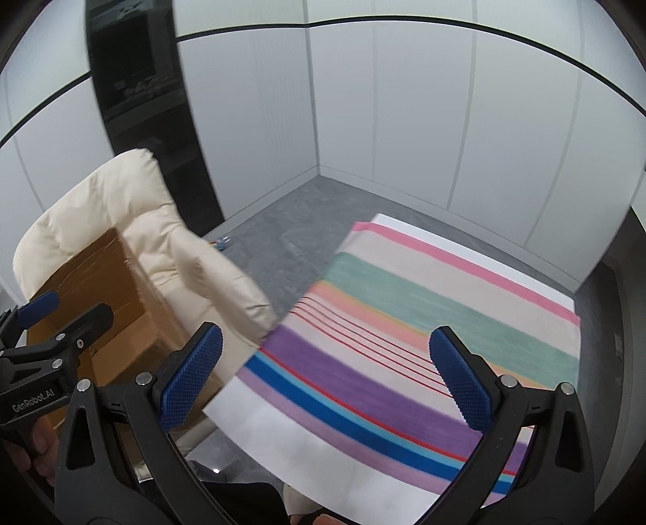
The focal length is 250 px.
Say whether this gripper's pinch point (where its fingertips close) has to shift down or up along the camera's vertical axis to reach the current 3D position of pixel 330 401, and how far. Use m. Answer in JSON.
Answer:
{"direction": "down", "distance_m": 0.165}

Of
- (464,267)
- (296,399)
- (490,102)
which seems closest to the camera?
(296,399)

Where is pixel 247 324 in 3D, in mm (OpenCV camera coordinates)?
(-124, 112, 380)

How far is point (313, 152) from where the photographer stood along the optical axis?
154.4 cm

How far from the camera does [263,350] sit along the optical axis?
0.356m

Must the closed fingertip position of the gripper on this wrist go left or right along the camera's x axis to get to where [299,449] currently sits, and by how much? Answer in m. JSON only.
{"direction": "left", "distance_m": 0.034}

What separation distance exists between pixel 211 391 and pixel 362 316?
26.7cm

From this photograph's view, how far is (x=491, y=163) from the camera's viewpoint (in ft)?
2.880

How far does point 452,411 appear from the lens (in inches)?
10.47

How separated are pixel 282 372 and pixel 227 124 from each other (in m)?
1.095

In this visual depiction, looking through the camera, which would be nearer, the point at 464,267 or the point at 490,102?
the point at 464,267

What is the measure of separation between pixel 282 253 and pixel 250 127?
0.662 m

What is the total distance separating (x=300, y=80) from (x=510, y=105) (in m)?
1.092

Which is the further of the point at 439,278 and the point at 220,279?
the point at 439,278

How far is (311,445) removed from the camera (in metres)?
0.255

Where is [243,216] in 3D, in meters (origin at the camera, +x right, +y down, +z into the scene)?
(-0.454, -0.215, 1.341)

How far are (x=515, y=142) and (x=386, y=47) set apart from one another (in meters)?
0.721

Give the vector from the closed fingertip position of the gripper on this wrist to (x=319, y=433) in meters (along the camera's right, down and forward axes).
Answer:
(-0.007, 0.199, 0.138)

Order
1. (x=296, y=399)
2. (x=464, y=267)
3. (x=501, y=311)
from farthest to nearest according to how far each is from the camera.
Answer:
(x=464, y=267)
(x=501, y=311)
(x=296, y=399)

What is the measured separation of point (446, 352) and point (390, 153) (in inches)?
51.67

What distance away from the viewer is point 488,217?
40.92 inches

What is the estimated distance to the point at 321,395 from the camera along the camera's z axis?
30.7 cm

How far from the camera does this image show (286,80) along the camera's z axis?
109.7 centimetres

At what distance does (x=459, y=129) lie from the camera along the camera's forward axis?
89.0cm

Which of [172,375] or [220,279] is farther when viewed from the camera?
[220,279]

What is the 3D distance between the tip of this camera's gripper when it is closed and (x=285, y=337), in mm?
266

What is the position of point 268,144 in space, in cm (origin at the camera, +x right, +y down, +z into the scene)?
(-30.5, -60.2, 124.0)
